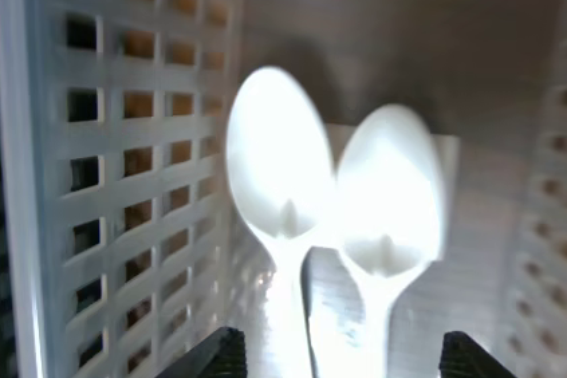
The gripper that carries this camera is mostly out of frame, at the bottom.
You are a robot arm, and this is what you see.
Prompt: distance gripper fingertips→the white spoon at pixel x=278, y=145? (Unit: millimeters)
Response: About 73 millimeters.

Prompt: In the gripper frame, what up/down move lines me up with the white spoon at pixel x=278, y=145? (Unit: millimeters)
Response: Up: 31 millimeters.

